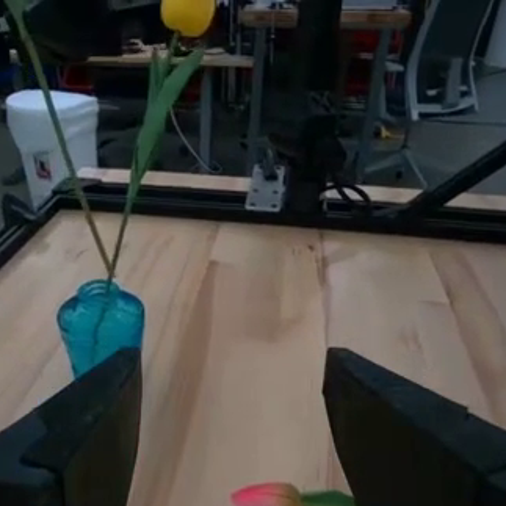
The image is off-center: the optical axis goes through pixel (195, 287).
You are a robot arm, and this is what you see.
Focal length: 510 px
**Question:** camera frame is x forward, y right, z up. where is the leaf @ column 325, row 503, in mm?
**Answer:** (346, 90, -149)

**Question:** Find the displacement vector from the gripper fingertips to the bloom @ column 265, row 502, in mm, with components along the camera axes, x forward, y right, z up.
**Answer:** (221, 36, -122)

